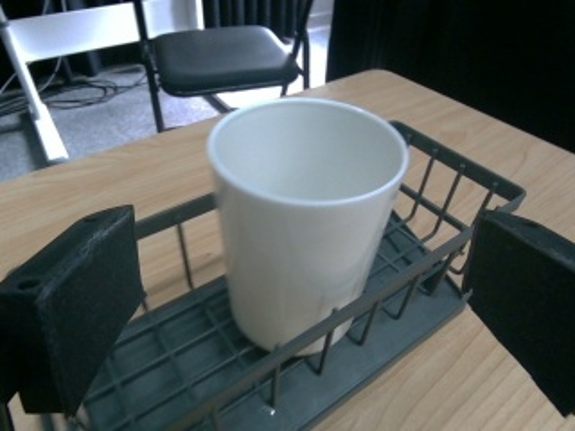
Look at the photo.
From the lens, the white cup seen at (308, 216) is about 12.2 centimetres away.
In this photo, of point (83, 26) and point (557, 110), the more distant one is point (83, 26).
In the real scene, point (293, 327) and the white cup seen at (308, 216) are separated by 6.7 centimetres, point to point.
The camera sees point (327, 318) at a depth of 14.6 centimetres.
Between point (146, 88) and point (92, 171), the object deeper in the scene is point (146, 88).
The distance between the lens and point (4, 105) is 157.9 centimetres.
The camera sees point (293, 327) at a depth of 16.8 centimetres.
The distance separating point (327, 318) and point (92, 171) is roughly 31.7 centimetres.
